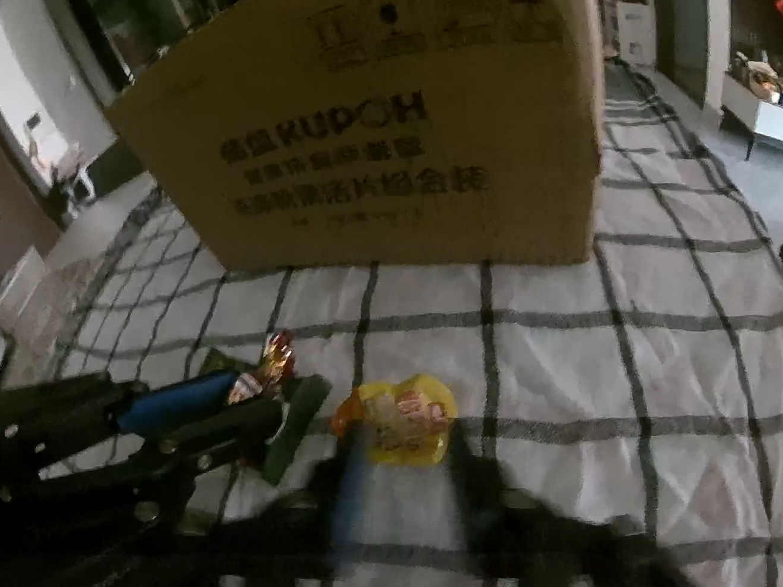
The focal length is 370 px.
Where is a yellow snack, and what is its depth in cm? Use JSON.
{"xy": [411, 413], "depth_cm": 12.4}
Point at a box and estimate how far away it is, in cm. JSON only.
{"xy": [401, 103], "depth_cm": 11.2}
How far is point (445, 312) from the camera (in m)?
0.17
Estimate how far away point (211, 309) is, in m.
0.22
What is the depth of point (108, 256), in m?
0.38
